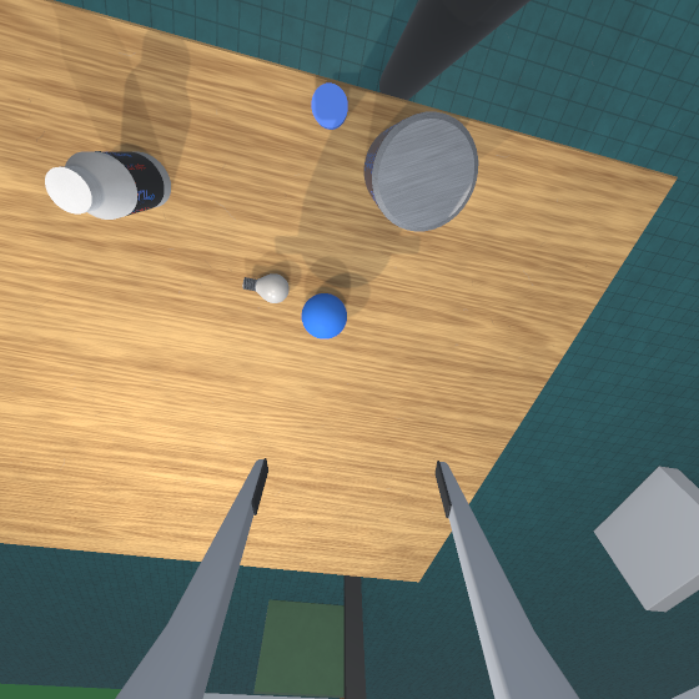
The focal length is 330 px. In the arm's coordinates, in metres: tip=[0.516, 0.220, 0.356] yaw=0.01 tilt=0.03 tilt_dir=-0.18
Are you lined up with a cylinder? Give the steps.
Cylinder: pixel (330, 106)
Where the gripper would land: (345, 260)
Offset right in the picture ~ -0.013 m
Offset up in the picture ~ 0.135 m
Picture right, in the arm's axes = (cos(yaw), sin(yaw)) = (cos(0.01), sin(0.01)) = (1.000, 0.010)
Picture up, in the arm's axes = (-sin(yaw), cos(yaw)) = (-0.010, 1.000)
Move = offset right * picture right + offset up * picture up = -0.013 * (1.000, 0.010) + 0.135 * (-0.010, 1.000) = (-0.014, 0.135) m
New position = tip + move = (0.516, 0.220) + (-0.014, 0.135) = (0.502, 0.355) m
Length of the move = sqrt((-0.014)**2 + 0.135**2) = 0.136 m
Lined up (within 0.02 m)? 0.136 >= 0.02, so no
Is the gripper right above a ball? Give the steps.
Ball: pixel (323, 316)
Where the gripper would land: (345, 260)
Offset right in the picture ~ -0.022 m
Offset up in the picture ~ -0.046 m
Picture right, in the arm's axes = (cos(yaw), sin(yaw)) = (cos(0.01), sin(0.01)) = (1.000, 0.010)
Picture up, in the arm's axes = (-sin(yaw), cos(yaw)) = (-0.010, 1.000)
Move = offset right * picture right + offset up * picture up = -0.022 * (1.000, 0.010) + (-0.046) * (-0.010, 1.000) = (-0.022, -0.046) m
New position = tip + move = (0.516, 0.220) + (-0.022, -0.046) = (0.494, 0.174) m
Length of the move = sqrt((-0.022)**2 + (-0.046)**2) = 0.051 m
Lined up (within 0.02 m)? 0.051 >= 0.02, so no
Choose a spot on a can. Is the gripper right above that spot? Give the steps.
Can: pixel (422, 171)
Where the gripper would land: (345, 260)
Offset right in the picture ~ 0.052 m
Offset up in the picture ~ 0.091 m
Picture right, in the arm's axes = (cos(yaw), sin(yaw)) = (cos(0.01), sin(0.01)) = (1.000, 0.010)
Picture up, in the arm's axes = (-sin(yaw), cos(yaw)) = (-0.010, 1.000)
Move = offset right * picture right + offset up * picture up = 0.052 * (1.000, 0.010) + 0.091 * (-0.010, 1.000) = (0.051, 0.092) m
New position = tip + move = (0.516, 0.220) + (0.051, 0.092) = (0.567, 0.312) m
Length of the move = sqrt(0.051**2 + 0.092**2) = 0.105 m
Lined up (within 0.02 m)? 0.105 >= 0.02, so no
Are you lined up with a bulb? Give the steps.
Bulb: pixel (268, 287)
Where the gripper would land: (345, 260)
Offset right in the picture ~ -0.080 m
Offset up in the picture ~ -0.021 m
Picture right, in the arm's axes = (cos(yaw), sin(yaw)) = (cos(0.01), sin(0.01)) = (1.000, 0.010)
Picture up, in the arm's axes = (-sin(yaw), cos(yaw)) = (-0.010, 1.000)
Move = offset right * picture right + offset up * picture up = -0.080 * (1.000, 0.010) + (-0.021) * (-0.010, 1.000) = (-0.080, -0.022) m
New position = tip + move = (0.516, 0.220) + (-0.080, -0.022) = (0.436, 0.198) m
Length of the move = sqrt((-0.080)**2 + (-0.022)**2) = 0.083 m
Lined up (within 0.02 m)? 0.083 >= 0.02, so no
